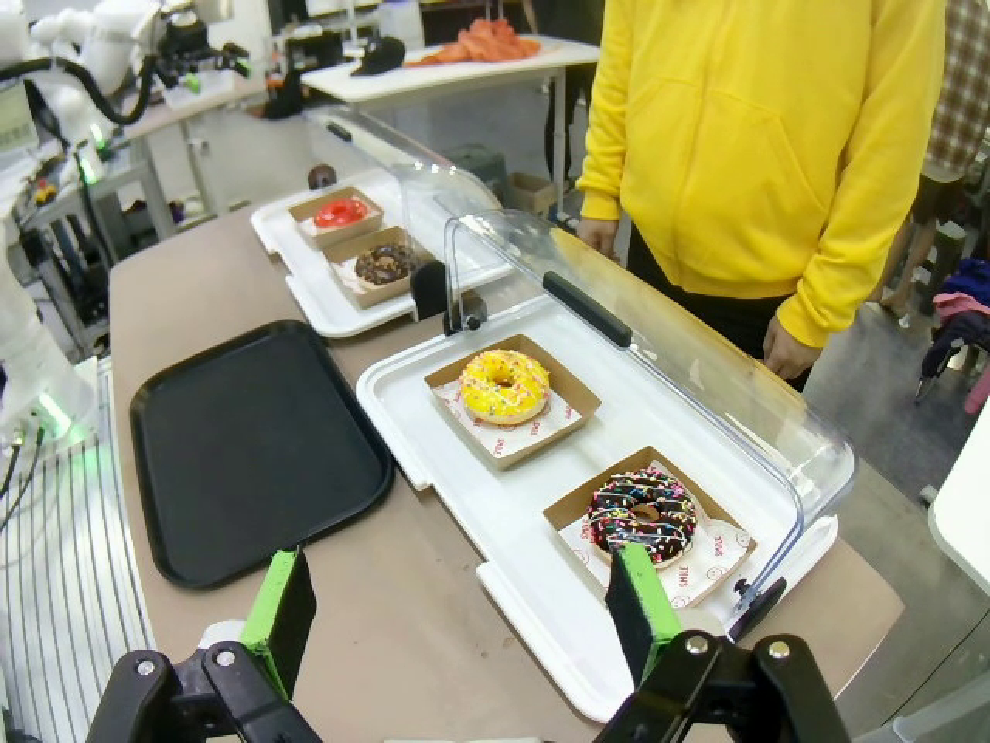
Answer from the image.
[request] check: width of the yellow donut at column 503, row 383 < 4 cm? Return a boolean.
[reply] False
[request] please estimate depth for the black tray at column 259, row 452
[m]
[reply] 0.57 m
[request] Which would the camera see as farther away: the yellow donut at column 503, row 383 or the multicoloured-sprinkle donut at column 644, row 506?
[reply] The yellow donut
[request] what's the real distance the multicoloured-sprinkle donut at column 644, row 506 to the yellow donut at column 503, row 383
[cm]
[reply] 21 cm
